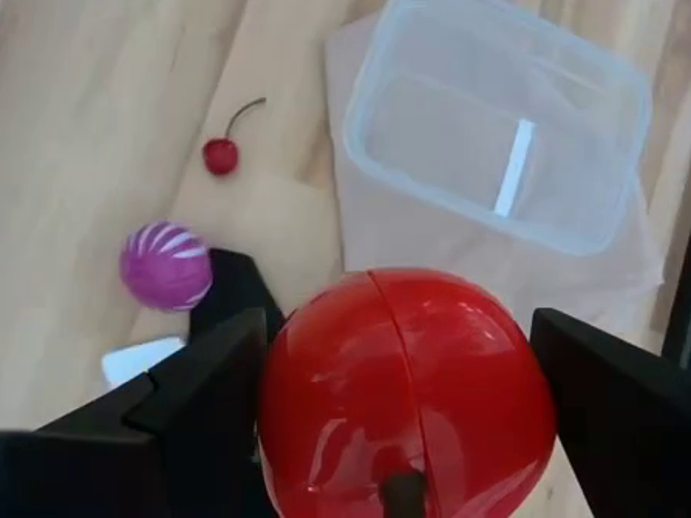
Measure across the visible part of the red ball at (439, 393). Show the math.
Actual size ≈ 5.3 cm
Opposite edges: (260, 393), (549, 393)
Apparent size = 549 - 260 = 289 px
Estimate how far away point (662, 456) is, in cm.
6.9
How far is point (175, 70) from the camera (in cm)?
33.3
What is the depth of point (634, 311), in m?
0.392
